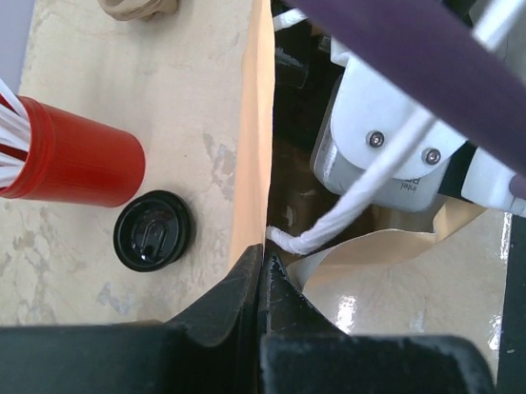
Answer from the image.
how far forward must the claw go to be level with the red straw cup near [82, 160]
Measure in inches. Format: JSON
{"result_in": 8.4}
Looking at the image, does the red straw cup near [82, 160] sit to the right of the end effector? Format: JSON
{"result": false}
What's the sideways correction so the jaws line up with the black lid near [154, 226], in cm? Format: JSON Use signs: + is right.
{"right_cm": -14.3}
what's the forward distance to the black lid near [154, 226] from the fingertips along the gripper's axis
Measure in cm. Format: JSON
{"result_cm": 18.4}
